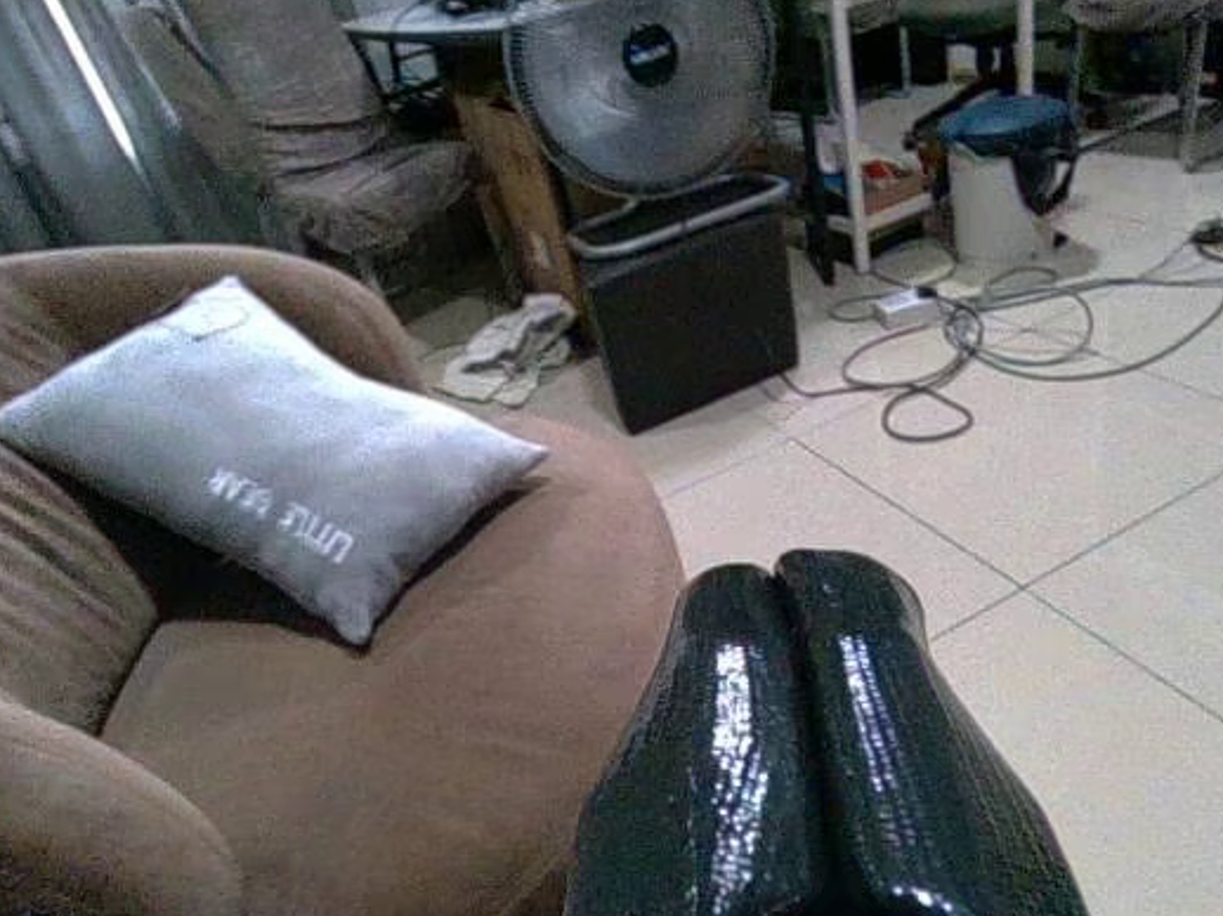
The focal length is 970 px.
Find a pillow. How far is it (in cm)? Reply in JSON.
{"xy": [326, 478], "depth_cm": 81.4}
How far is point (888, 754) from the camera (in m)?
0.07
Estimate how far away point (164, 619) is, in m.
0.94
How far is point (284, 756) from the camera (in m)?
0.73
